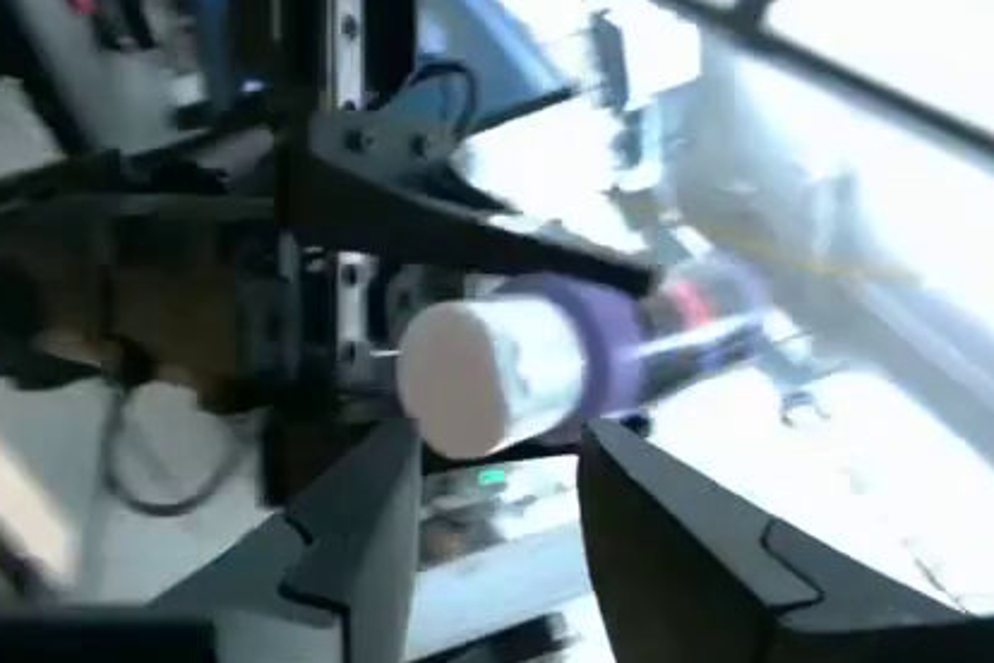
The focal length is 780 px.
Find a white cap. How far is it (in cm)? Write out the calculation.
Position in the image: (488, 361)
Opposite edges: (402, 399), (577, 341)
Size in pixels = sqrt((577 - 402)^2 + (399 - 341)^2) = 184 px
True size: about 3.5 cm
Distance = focal length * true size / size in pixels = 780 * 3.5 / 184 = 14.8 cm
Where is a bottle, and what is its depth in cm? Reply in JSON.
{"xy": [548, 356], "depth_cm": 14.4}
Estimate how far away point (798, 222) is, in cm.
400.0
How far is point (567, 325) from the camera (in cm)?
15.4
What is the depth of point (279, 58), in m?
0.188
